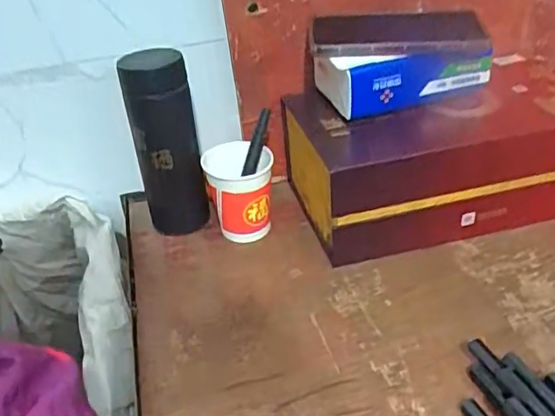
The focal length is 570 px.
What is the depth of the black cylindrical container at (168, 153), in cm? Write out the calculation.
Endpoints: (146, 49), (186, 234)
Actual size ≈ 19.2 cm
Size in the image = √((186 - 146)² + (234 - 49)²) = 189 px
Distance = focal length · actual size / size in the image = 570 · 19.2 / 189 = 57.9 cm
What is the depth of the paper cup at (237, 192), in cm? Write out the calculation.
Endpoints: (238, 140), (238, 242)
Actual size ≈ 10.6 cm
Size in the image = 242 - 140 = 102 px
Distance = focal length · actual size / size in the image = 570 · 10.6 / 102 = 59.2 cm
